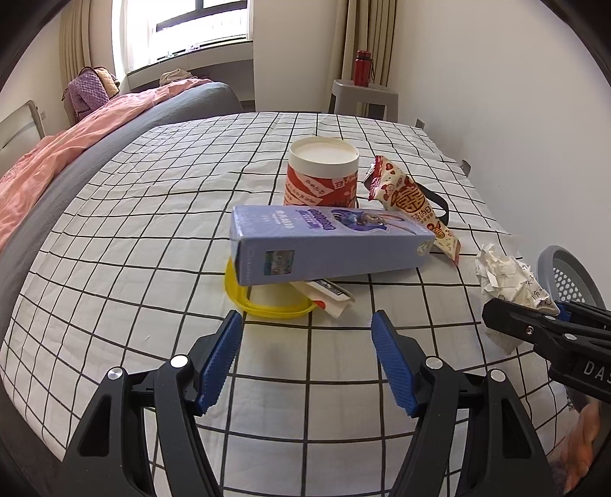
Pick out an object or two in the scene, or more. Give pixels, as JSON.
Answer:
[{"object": "bright window", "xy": [199, 23]}]

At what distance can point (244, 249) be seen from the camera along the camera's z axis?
4.50 inches

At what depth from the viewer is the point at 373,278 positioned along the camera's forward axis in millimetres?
185

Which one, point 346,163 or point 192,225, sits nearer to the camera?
point 346,163

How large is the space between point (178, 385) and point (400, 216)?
0.18m

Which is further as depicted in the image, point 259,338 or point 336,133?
point 336,133

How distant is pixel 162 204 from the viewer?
0.24m

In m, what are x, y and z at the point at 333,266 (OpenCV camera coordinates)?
(0.016, 0.003, 0.140)

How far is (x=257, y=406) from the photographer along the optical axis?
0.12 metres

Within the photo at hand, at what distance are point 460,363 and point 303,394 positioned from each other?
0.12 metres

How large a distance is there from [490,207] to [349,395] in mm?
810

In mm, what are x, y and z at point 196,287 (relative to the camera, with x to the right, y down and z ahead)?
(-88, 21, 173)

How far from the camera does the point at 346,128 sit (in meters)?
0.42

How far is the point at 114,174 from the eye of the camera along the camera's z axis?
0.30 meters

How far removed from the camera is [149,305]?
0.16 metres

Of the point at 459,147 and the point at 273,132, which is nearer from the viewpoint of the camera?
the point at 273,132

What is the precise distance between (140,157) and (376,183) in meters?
0.44

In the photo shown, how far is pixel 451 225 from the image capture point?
9.14 inches
